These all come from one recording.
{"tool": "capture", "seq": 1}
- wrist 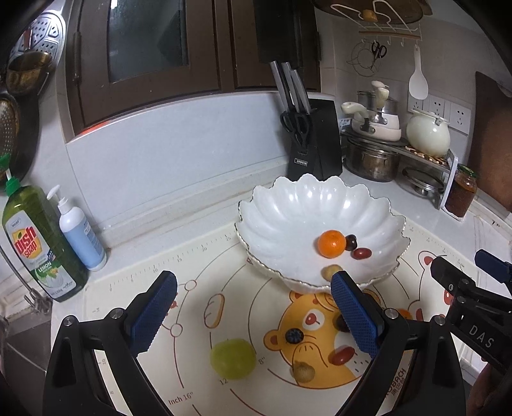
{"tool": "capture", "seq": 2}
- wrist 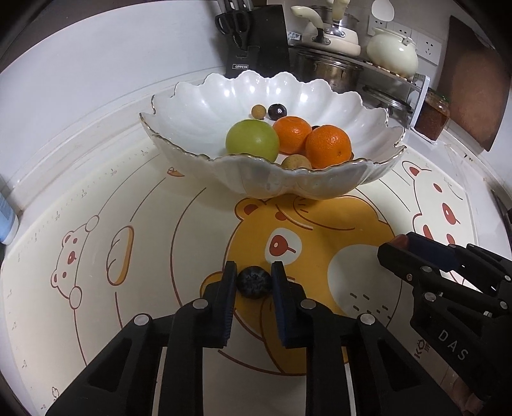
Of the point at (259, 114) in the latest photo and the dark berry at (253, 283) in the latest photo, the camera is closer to the dark berry at (253, 283) in the latest photo.
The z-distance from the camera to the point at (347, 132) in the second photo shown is 9.2 inches.
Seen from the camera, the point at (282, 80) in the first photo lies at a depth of 13.9 inches.
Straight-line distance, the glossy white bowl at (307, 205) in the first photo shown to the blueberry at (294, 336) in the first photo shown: 10.4 inches.
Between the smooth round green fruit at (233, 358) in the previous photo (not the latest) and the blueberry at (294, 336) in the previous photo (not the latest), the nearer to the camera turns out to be the smooth round green fruit.
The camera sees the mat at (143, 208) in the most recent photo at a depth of 6.5 inches.
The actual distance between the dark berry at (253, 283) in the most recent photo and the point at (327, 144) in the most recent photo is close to 5.2 inches.
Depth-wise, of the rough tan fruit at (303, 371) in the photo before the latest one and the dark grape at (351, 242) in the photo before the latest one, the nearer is the rough tan fruit.
